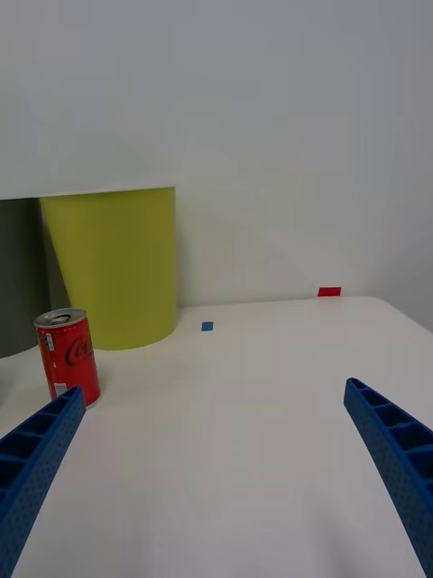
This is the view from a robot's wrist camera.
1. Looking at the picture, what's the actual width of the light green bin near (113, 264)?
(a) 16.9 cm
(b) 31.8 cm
a
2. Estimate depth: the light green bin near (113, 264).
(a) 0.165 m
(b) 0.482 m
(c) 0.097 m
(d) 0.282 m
b
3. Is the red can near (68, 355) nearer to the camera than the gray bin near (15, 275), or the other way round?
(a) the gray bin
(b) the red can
b
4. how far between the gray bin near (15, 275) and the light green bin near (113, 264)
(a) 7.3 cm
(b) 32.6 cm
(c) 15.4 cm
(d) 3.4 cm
c
